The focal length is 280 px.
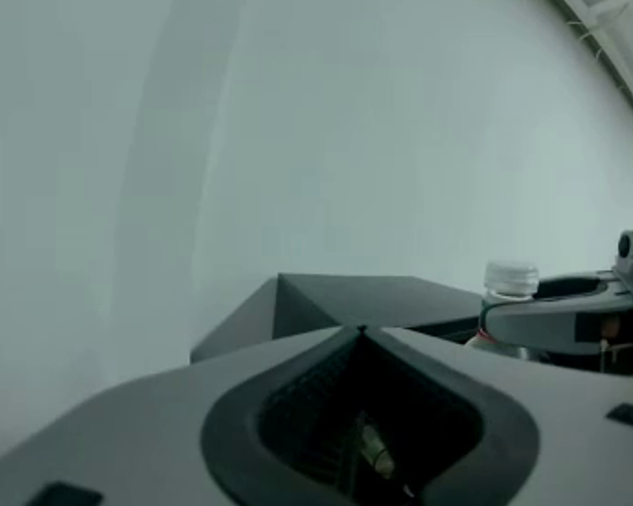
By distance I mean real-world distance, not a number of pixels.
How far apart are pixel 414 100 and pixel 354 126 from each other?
0.770 ft

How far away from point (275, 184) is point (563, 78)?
5.707 feet

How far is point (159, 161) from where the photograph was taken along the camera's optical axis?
465 millimetres

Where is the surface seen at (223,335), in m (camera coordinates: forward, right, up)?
(0.621, -0.206, -0.187)

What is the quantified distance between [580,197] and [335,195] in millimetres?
1512

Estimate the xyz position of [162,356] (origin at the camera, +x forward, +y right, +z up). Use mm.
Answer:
(513, -293, -204)

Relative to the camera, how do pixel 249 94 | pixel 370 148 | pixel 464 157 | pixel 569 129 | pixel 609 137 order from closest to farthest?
1. pixel 249 94
2. pixel 370 148
3. pixel 464 157
4. pixel 569 129
5. pixel 609 137

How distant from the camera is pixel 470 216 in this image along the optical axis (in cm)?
82.9

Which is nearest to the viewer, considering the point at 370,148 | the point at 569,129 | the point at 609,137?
the point at 370,148

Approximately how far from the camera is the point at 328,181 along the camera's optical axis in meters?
0.649

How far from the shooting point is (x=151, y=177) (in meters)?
0.465

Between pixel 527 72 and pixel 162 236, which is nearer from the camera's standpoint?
pixel 162 236

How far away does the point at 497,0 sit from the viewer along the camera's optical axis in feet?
2.527

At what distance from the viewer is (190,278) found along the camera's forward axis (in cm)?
51.8

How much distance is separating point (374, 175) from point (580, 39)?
2213 mm

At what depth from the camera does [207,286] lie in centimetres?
59.2

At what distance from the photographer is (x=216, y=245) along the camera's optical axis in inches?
23.05

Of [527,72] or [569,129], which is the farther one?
[569,129]

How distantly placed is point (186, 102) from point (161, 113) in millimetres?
53

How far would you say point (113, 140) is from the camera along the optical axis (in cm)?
41.6

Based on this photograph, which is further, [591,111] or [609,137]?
[609,137]

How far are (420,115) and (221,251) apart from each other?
2.155 feet

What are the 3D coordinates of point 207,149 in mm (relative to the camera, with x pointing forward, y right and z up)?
(497, -215, 190)
